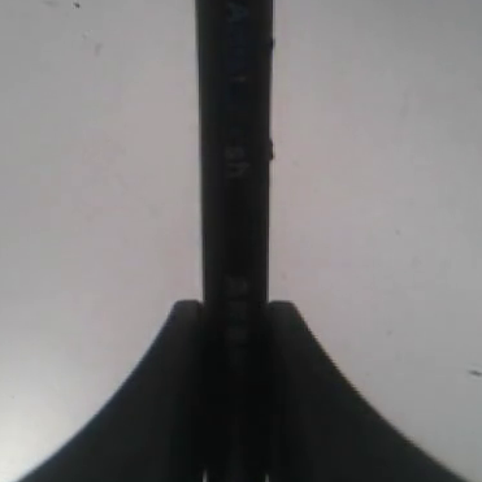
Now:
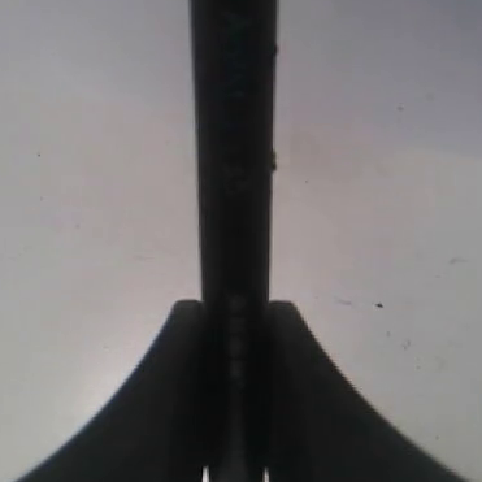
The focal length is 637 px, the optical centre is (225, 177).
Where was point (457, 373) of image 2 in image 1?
[135, 79]
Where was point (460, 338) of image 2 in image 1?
[136, 41]
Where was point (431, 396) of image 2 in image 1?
[118, 108]
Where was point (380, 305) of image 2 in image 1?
[79, 11]
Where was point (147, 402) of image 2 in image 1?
on the gripper
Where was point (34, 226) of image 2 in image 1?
out of view
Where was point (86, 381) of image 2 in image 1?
out of view
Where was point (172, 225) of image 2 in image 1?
out of view
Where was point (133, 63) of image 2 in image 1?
out of view
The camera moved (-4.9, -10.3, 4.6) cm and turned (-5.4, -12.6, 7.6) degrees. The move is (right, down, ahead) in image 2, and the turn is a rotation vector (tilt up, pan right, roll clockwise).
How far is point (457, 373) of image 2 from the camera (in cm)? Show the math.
In image 1: (135, 79)
Lens distortion: small
Without the rotation = (135, 79) rotated by (5.4, 12.6, -7.6) degrees = (259, 21)
Parallax in y = 21 - 373 = -352 px
Pixels from centre = 21 - 177 = -156 px
Depth = (focal length · move down - pixels from centre · move ahead) / parallax = (637 · (-10.3) - (-156) · 4.6) / (-352) = (-6561.1 - (-717.6)) / (-352) = -5843.5 / (-352) = 16.6 cm
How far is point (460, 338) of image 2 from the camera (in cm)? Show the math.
In image 1: (136, 41)
Lens distortion: small
Without the rotation = (136, 41) rotated by (5.4, 12.6, -7.6) degrees = (254, -18)
Parallax in y = -18 - 338 = -356 px
Pixels from centre = -18 - 177 = -195 px
Depth = (focal length · move down - pixels from centre · move ahead) / parallax = (637 · (-10.3) - (-195) · 4.6) / (-356) = (-6561.1 - (-897)) / (-356) = -5664.1 / (-356) = 15.9 cm
